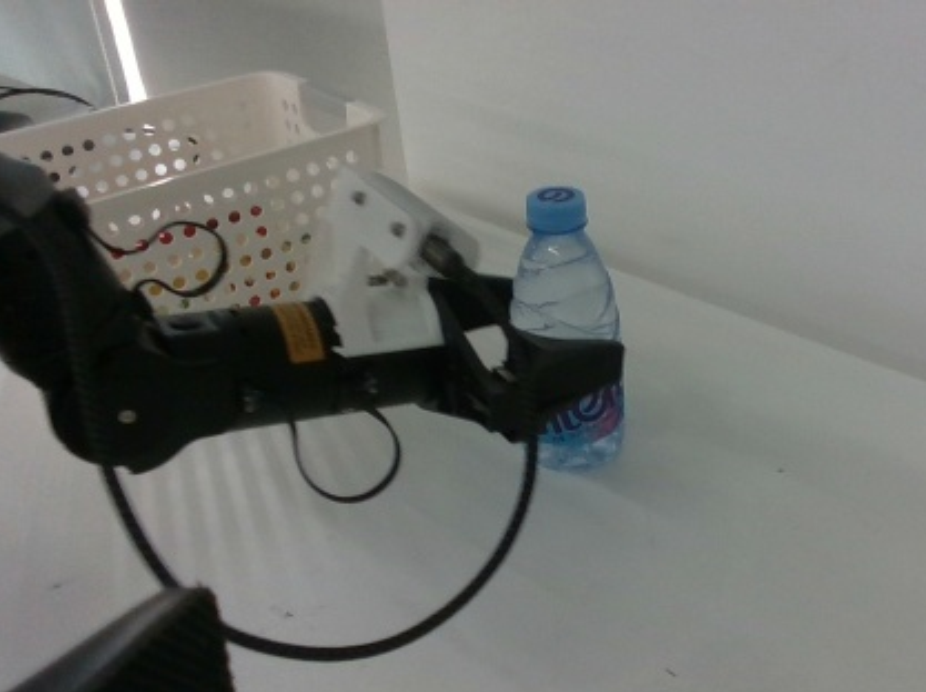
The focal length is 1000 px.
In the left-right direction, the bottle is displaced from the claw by 0.017 m to the left.
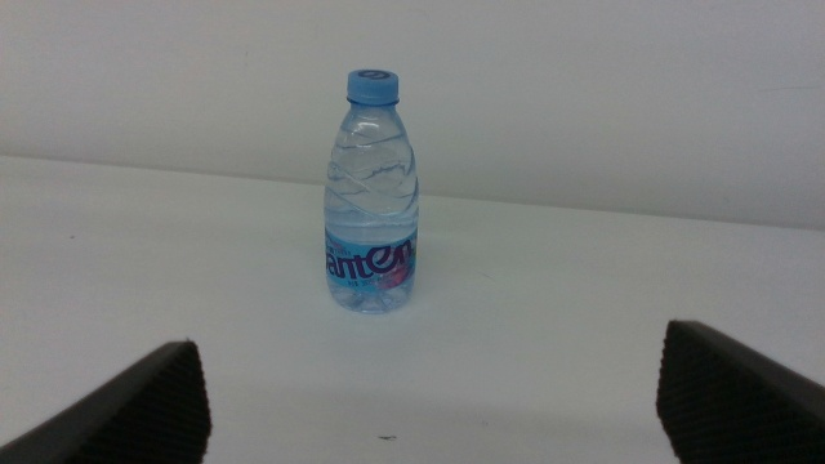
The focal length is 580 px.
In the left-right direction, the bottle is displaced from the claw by 0.032 m to the left.
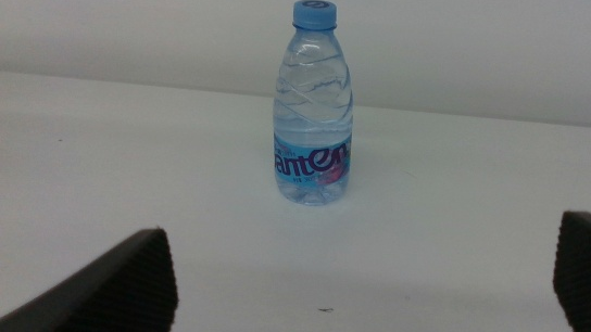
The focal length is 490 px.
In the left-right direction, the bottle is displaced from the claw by 0.032 m to the left.
